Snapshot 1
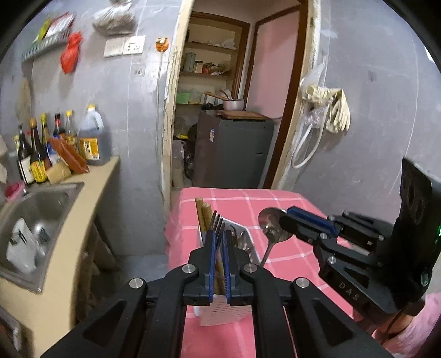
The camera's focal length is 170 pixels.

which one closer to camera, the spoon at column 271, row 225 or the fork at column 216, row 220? The fork
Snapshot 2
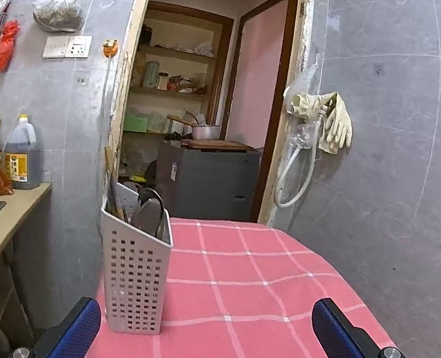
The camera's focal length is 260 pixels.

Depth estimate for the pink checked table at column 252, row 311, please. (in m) About 0.358 meters
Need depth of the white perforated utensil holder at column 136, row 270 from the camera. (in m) About 0.248 meters
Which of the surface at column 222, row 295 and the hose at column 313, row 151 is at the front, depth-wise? The surface at column 222, row 295
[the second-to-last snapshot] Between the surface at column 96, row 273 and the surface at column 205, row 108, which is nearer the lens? The surface at column 96, row 273
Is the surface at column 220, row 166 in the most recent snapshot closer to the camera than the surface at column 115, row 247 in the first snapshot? No
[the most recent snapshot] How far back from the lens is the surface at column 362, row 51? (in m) About 0.854 meters
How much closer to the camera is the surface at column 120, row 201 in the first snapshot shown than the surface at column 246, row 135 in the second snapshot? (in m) 1.008 meters
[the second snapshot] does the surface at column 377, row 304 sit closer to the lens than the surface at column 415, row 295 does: No
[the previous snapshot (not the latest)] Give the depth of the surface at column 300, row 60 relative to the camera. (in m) About 0.689 meters
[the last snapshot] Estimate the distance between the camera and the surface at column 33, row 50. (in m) About 0.648 meters
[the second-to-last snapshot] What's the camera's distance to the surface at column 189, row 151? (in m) About 1.793 meters
